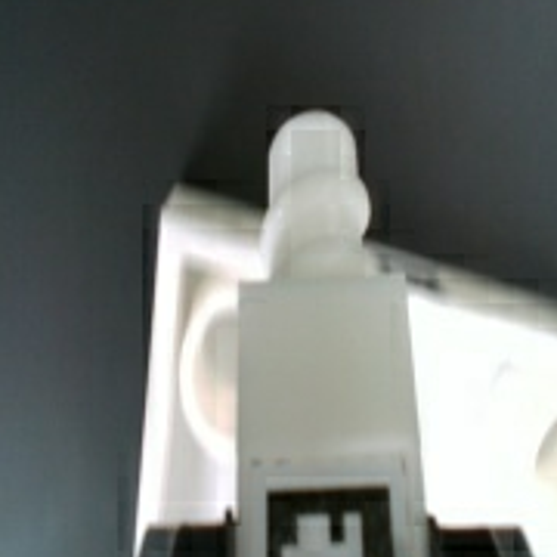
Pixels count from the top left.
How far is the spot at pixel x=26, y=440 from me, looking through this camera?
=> About 18.6cm
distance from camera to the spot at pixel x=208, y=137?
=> About 17.1cm
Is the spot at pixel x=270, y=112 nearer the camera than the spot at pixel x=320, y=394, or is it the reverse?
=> The spot at pixel x=320, y=394
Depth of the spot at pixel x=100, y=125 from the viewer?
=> About 17.0cm
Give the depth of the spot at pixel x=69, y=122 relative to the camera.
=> About 16.9cm
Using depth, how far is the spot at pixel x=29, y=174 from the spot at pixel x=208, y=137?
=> About 6.1cm
